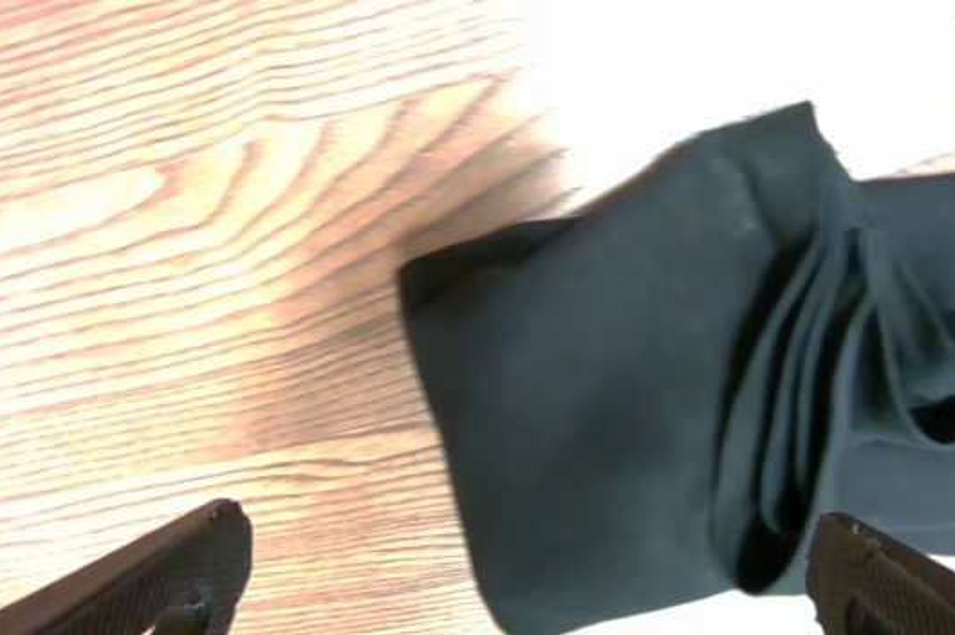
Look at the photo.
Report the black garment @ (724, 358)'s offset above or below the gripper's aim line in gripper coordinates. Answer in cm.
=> Shift 2.6 cm down.
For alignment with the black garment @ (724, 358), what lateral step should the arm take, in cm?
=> Estimate: 6.6 cm right.
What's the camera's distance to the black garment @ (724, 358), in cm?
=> About 20.1 cm from the camera.
